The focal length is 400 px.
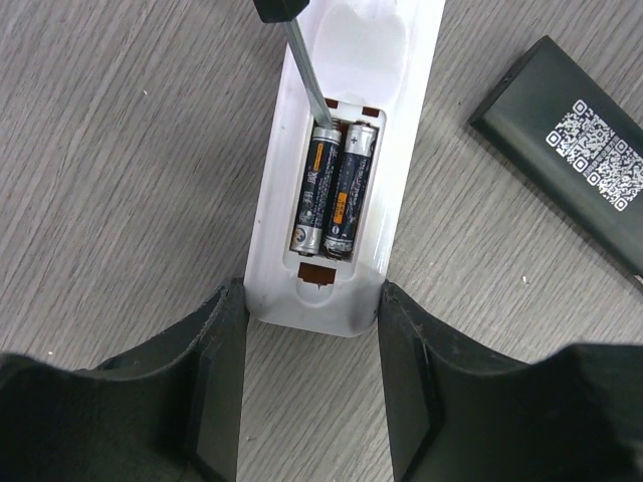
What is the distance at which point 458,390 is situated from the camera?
64 mm

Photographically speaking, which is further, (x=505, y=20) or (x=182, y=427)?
(x=505, y=20)

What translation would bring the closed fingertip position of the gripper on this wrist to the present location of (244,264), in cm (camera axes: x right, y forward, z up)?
(-2.7, 0.2, 1.0)

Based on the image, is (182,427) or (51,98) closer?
(182,427)

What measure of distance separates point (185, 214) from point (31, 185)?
2.22 inches

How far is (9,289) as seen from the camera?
147 millimetres

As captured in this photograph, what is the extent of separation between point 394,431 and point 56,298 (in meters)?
0.13

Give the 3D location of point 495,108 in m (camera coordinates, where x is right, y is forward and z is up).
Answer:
(0.059, 0.134, 0.046)

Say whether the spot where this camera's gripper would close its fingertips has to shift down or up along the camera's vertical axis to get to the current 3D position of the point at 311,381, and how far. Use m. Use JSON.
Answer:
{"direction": "down", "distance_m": 0.038}

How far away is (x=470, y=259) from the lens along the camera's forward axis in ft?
0.51

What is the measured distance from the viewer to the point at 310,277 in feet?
0.44

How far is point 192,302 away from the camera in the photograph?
152 millimetres

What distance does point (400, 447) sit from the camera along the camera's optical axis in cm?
10.7

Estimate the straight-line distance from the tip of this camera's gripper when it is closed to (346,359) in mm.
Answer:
33

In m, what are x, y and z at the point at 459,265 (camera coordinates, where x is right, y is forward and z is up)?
(0.055, 0.157, -0.009)

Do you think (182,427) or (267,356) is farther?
(267,356)

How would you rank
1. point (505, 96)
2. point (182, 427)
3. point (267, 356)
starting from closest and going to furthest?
point (182, 427) → point (505, 96) → point (267, 356)

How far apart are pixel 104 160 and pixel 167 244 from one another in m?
0.04

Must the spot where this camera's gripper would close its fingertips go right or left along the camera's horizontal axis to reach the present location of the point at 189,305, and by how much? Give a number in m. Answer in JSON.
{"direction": "left", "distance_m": 0.048}

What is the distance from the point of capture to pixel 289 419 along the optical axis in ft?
0.53

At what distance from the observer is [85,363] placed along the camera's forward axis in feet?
0.50

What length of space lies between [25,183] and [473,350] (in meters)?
0.16

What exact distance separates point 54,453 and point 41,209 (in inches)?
5.12

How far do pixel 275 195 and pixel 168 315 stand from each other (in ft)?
0.22

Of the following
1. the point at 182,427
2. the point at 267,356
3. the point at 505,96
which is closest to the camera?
the point at 182,427

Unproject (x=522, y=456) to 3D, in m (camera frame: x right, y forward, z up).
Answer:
(0.026, 0.050, -0.028)

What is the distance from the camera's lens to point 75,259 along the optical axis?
0.15m
